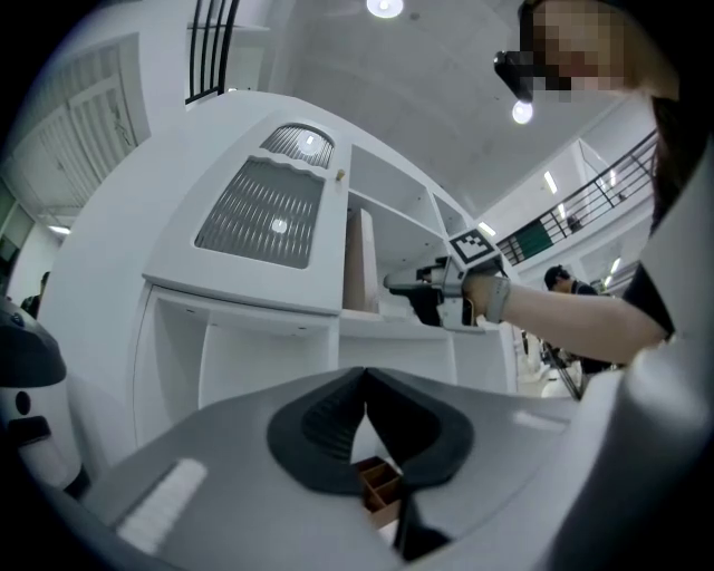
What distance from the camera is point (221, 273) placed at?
0.193 metres

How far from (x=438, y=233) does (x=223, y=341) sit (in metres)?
0.778

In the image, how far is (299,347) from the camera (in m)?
0.439

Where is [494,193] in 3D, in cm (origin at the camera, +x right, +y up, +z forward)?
(390.2, 266.8, 376.9)

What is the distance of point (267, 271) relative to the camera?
0.741 ft

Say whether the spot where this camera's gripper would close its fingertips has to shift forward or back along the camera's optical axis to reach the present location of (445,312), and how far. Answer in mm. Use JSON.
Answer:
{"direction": "forward", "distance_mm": 118}

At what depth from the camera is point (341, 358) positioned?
0.504 m

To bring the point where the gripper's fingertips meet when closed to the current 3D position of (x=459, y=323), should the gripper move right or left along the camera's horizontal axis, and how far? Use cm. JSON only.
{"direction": "right", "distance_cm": 13.1}

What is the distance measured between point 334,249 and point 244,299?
16.6 cm

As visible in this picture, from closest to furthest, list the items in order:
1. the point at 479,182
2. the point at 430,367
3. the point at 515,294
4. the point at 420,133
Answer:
the point at 515,294 < the point at 430,367 < the point at 420,133 < the point at 479,182

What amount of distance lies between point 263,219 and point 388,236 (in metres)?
0.411

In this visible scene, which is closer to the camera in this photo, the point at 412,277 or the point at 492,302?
the point at 492,302

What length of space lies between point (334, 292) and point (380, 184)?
0.653 metres

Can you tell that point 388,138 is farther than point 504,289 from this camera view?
Yes

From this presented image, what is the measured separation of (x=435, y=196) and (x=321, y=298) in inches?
31.24

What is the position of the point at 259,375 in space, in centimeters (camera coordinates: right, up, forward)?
(-26.0, -23.3, 36.5)

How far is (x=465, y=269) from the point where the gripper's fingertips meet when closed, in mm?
186

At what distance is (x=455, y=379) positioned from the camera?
0.692 m

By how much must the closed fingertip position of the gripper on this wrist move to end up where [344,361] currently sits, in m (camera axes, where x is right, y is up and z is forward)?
(-0.059, -0.190, 0.393)

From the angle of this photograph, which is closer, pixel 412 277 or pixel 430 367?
pixel 412 277

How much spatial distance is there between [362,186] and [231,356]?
800mm

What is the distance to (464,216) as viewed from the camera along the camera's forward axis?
838mm

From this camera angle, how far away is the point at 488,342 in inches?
24.10

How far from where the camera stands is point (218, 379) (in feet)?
1.021

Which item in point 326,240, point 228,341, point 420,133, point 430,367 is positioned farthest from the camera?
point 420,133

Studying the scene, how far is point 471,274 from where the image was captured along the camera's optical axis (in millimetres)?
225

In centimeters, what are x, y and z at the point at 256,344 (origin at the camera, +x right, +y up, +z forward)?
(-27.5, -15.6, 38.9)
